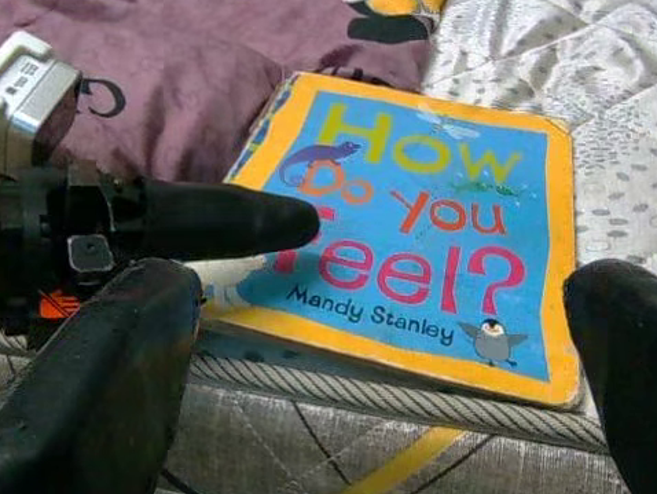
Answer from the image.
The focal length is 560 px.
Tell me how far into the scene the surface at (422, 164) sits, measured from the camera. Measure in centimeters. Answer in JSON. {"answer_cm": 29.6}
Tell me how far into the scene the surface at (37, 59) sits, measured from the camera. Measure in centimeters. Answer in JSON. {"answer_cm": 20.4}
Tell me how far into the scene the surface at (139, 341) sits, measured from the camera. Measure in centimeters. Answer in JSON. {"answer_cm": 7.1}
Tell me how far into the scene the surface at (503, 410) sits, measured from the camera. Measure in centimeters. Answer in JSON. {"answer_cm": 20.2}
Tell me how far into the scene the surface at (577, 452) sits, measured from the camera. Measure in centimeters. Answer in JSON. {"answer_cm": 19.2}
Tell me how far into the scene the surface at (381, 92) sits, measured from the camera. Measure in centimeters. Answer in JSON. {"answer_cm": 33.8}
